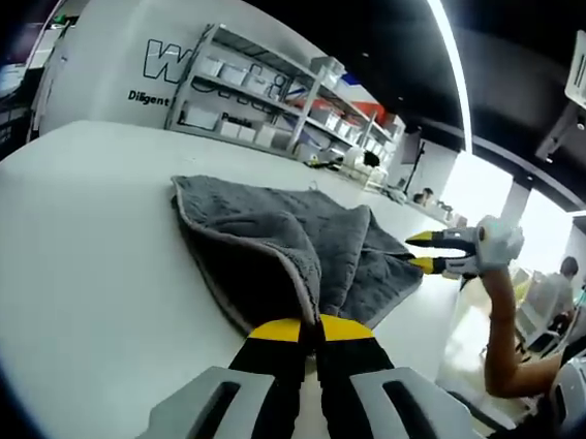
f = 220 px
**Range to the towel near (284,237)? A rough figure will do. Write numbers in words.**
eighteen centimetres

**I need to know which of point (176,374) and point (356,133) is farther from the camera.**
point (356,133)

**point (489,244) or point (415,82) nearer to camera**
point (489,244)

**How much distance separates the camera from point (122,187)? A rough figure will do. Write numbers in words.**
twenty-two centimetres

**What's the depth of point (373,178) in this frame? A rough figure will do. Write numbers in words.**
one hundred thirty-six centimetres

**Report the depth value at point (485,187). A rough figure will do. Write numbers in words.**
four hundred ten centimetres

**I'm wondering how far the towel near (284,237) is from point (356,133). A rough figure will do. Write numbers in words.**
three hundred eighty-four centimetres

